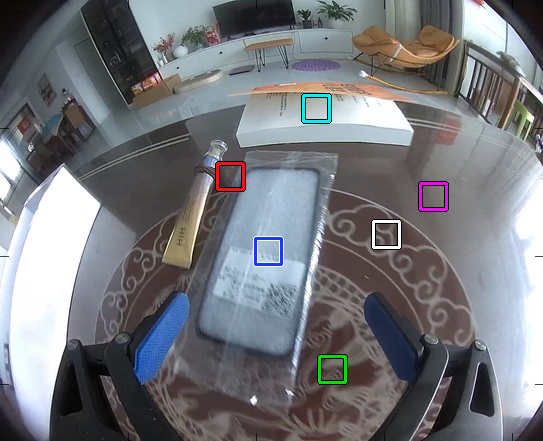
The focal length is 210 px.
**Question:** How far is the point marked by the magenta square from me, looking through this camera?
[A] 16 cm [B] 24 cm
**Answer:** A

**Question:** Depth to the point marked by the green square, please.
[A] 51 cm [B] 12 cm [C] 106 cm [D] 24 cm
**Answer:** B

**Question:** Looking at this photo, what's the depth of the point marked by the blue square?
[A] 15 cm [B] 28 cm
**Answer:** A

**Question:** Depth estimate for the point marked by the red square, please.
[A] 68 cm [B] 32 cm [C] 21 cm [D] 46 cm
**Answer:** C

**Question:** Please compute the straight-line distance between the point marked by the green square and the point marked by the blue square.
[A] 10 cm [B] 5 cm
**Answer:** A

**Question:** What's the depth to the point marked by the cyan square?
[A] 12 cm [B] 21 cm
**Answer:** B

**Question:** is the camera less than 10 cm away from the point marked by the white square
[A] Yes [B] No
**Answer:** B

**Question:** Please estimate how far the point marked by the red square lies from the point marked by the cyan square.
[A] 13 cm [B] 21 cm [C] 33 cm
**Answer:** A

